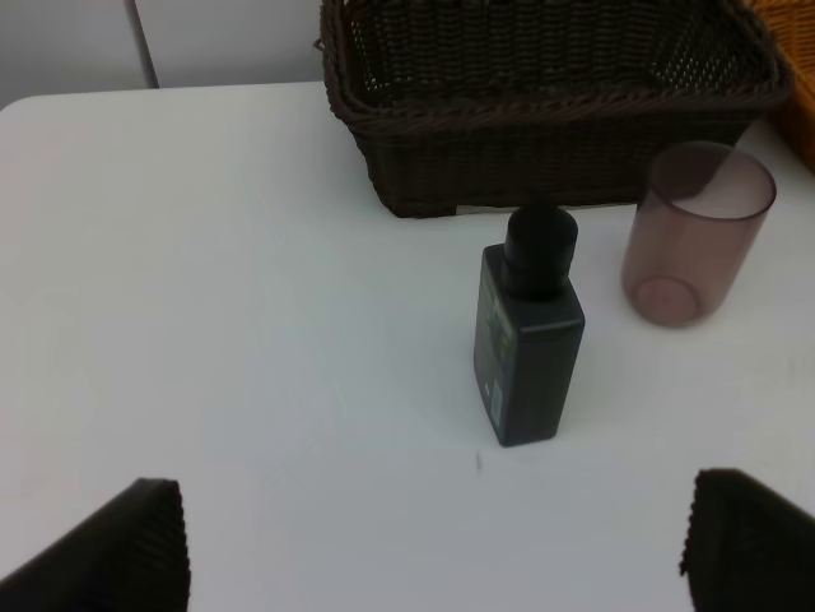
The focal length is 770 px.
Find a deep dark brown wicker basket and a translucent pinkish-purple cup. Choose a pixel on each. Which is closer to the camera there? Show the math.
Deep dark brown wicker basket: pixel (546, 139), depth ≈ 49.1 cm
Translucent pinkish-purple cup: pixel (693, 235), depth ≈ 42.2 cm
Comparison: 42.2 < 49.1
Closer to the camera: translucent pinkish-purple cup
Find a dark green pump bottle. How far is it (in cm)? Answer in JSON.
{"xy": [529, 343], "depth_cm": 36.0}
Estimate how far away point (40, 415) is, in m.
0.45
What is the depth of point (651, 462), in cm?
42.4
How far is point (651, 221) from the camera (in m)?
0.44
